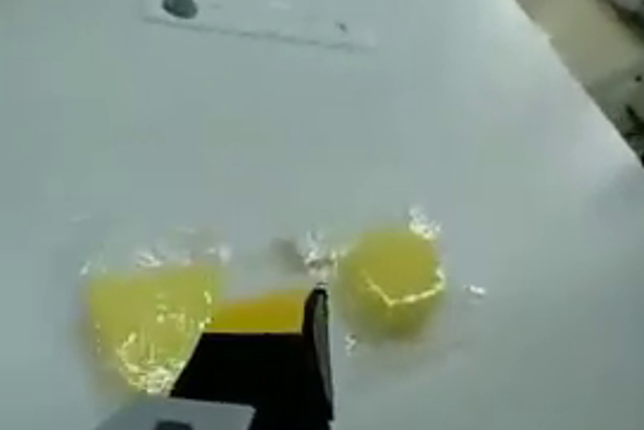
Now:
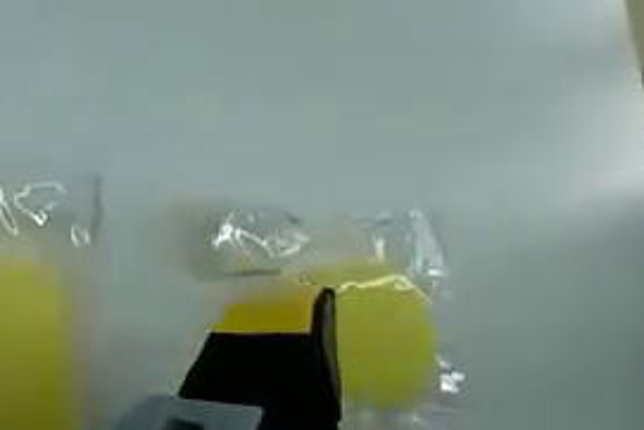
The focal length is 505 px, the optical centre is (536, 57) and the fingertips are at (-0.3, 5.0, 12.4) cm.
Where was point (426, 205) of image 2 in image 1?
[421, 202]
